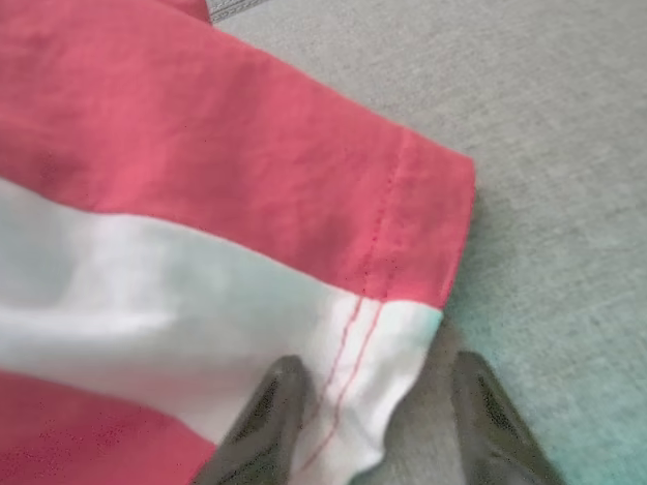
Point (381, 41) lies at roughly one hundred ninety-two millimetres from the camera.
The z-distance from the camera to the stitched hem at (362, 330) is one hundred six millimetres.
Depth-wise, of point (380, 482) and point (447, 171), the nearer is point (380, 482).
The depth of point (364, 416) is ninety-five millimetres.
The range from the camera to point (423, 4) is two hundred five millimetres.
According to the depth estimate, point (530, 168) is one hundred twenty-one millimetres from the camera.
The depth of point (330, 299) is one hundred eight millimetres.
